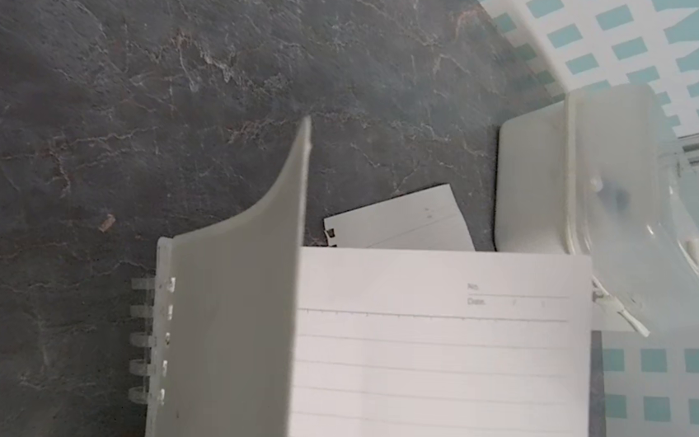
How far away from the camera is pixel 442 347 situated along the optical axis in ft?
0.63

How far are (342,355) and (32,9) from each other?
18.0 centimetres

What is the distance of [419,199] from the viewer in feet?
1.45

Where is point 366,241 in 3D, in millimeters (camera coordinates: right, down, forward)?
(9, 15, 380)

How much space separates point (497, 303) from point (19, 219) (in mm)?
176

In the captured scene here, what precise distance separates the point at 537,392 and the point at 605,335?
2.437ft

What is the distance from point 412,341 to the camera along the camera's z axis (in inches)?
7.55

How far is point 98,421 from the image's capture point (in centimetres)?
20.9

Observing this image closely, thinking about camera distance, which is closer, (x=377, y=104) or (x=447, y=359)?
(x=447, y=359)

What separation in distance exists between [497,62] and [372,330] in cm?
47.9

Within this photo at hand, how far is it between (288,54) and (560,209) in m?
0.28

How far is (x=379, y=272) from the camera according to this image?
0.641 feet

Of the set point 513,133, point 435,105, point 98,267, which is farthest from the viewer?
point 513,133

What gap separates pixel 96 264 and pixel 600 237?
0.41 metres

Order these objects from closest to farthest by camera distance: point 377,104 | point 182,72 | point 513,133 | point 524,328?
point 524,328, point 182,72, point 377,104, point 513,133

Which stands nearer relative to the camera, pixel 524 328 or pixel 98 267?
pixel 524 328

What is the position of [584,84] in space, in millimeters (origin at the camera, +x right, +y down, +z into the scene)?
(290, -157, 769)

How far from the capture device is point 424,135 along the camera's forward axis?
0.47 m

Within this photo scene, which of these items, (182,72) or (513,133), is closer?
(182,72)

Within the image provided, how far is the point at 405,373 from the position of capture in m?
0.19

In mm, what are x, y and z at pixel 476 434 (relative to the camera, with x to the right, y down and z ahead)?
(40, 67, 188)

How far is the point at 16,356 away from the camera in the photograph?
18.7cm

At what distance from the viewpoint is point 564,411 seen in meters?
0.19
